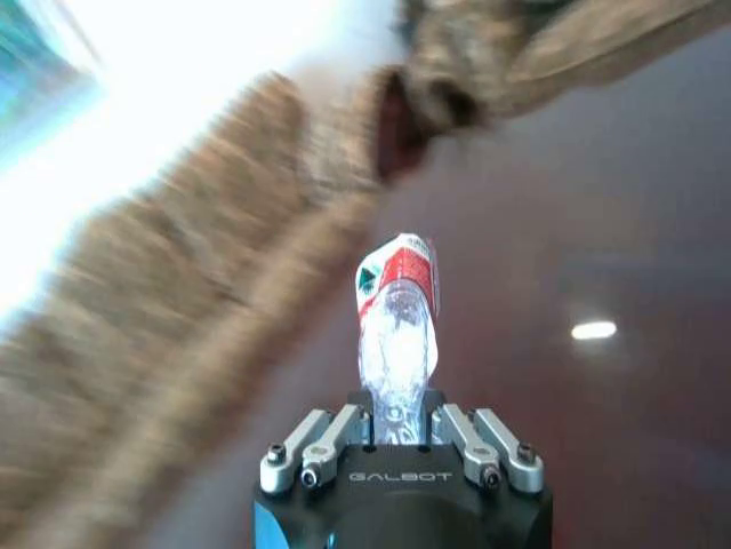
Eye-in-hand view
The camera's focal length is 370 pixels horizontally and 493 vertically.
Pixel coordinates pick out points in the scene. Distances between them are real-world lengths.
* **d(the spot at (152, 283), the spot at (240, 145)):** 0.50 metres
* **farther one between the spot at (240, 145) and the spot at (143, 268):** the spot at (240, 145)
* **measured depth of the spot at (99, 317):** 1.18 metres
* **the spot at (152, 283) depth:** 1.24 metres
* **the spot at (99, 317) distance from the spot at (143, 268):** 0.17 metres
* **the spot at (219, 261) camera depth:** 1.33 metres
